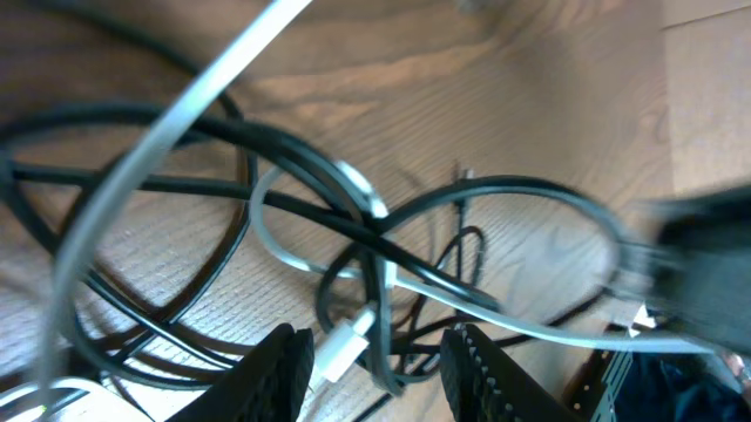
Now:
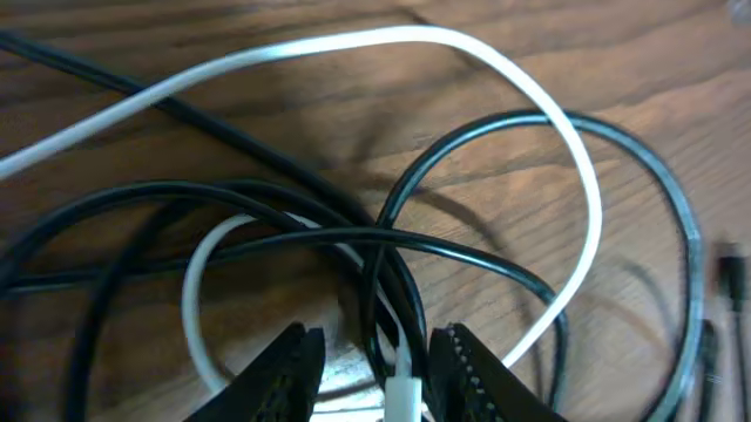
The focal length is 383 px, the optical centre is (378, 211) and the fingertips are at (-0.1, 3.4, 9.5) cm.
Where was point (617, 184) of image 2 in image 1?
[379, 119]
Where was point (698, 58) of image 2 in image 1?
[436, 34]
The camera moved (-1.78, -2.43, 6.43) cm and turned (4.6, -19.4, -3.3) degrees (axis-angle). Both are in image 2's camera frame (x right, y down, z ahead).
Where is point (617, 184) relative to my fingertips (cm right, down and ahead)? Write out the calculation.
Same point in image 1: (379, 119)
Lens distortion: small
With the camera's turn undone = (379, 119) rotated by (-4.6, 19.4, 3.3) degrees = (518, 151)
Disparity in x = 518 - 617 = -99 px
Pixels from centre = 518 - 378 = 140 px
Depth = (focal length * move right - pixels from centre * move ahead) / disparity = (383 * (-1.78) - 140 * 6.43) / (-99) = (-681.74 - 900.2) / (-99) = -1581.94 / (-99) = 16.0 cm
Right of the camera = (x - centre x) * depth / focal length = (617 - 378) * 16.0 / 383 = 10.0 cm
Down from the camera = (y - centre y) * depth / focal length = (184 - 211) * 16.0 / 383 = -1.1 cm
Offset = (right, down, depth) - fingertips = (10.0, -1.1, 16.0) - (-0.1, 3.4, 9.5) = (10.1, -4.5, 6.5) cm
Between the fingers? no
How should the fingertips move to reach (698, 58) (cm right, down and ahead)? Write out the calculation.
Same point in image 1: (436, 34)
Lens distortion: small
With the camera's turn undone = (436, 34) rotated by (-4.6, 19.4, 3.3) degrees = (588, 59)
Disparity in x = 588 - 698 = -110 px
Pixels from centre = 588 - 378 = 210 px
Depth = (focal length * move right - pixels from centre * move ahead) / disparity = (383 * (-1.78) - 210 * 6.43) / (-110) = (-681.74 - 1350.3) / (-110) = -2032.04 / (-110) = 18.5 cm
Right of the camera ≈ 15.7 cm
Down from the camera ≈ -7.5 cm
Offset = (right, down, depth) - fingertips = (15.7, -7.5, 18.5) - (-0.1, 3.4, 9.5) = (15.8, -10.9, 9.0) cm
Between the fingers? no
